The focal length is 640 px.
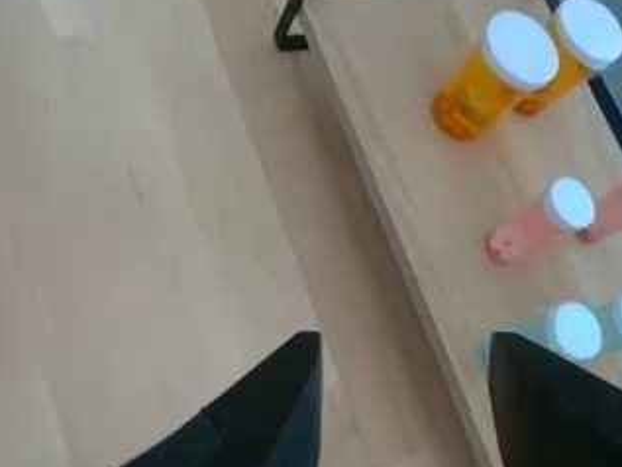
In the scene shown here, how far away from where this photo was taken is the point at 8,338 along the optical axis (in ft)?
0.983

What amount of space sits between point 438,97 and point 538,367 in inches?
12.32

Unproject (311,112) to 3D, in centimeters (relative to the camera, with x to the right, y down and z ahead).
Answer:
(0.0, -7.6, 41.0)

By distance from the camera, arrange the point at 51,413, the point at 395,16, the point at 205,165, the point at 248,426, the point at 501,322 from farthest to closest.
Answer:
the point at 395,16
the point at 205,165
the point at 501,322
the point at 51,413
the point at 248,426

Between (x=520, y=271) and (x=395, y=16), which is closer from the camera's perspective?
(x=520, y=271)

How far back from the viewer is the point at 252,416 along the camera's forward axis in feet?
0.245

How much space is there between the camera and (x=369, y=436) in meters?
0.340

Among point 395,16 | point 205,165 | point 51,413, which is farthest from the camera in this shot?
point 395,16

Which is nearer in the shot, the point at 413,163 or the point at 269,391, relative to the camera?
the point at 269,391

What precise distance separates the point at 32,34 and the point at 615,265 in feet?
1.204

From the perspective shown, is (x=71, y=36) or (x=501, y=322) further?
(x=71, y=36)

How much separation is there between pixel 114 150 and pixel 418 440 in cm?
23.1

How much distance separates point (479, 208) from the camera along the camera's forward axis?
369 mm

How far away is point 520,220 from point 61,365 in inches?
9.60

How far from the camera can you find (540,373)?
0.287 feet

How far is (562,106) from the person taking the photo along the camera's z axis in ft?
1.404

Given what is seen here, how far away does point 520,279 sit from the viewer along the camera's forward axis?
0.359 metres

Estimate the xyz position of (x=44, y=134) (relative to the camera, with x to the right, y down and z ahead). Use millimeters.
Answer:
(-140, -52, 345)

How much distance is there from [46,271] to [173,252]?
0.063m

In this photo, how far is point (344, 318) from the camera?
0.362 metres

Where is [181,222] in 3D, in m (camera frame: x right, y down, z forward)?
(-0.070, -0.006, 0.352)

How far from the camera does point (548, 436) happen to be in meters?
0.081

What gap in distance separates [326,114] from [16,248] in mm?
199
